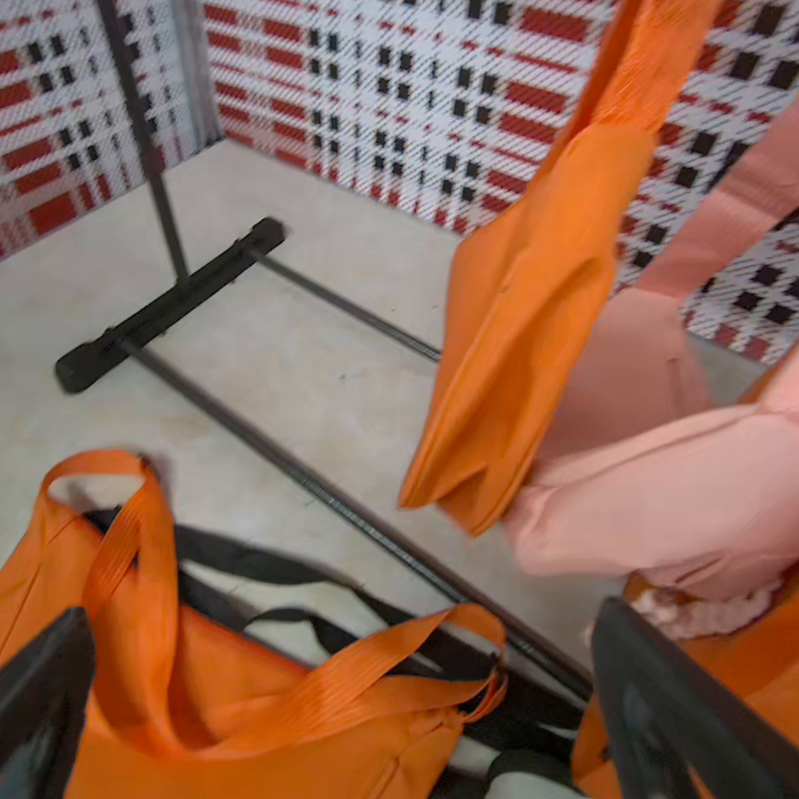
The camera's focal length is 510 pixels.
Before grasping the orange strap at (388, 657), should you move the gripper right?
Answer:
Yes.
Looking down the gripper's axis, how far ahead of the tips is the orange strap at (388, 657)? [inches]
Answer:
About 5.8 in.
